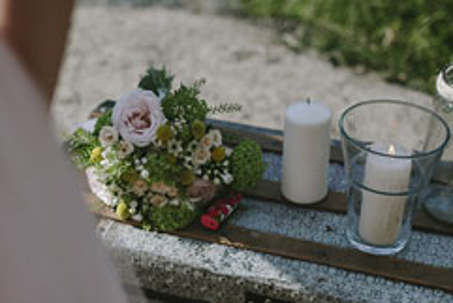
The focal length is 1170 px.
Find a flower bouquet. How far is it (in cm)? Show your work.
Location: (162, 153)
Edge pixels: (68, 140), (262, 168)
Size in the image = sqrt((262 - 68)^2 + (168 - 140)^2) = 196 px
Real size ≈ 23.8 cm
Distance = focal length * real size / size in the image = 1170 * 23.8 / 196 = 142.1 cm
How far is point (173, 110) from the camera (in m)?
1.433
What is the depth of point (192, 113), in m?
1.429
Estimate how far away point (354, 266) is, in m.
1.344
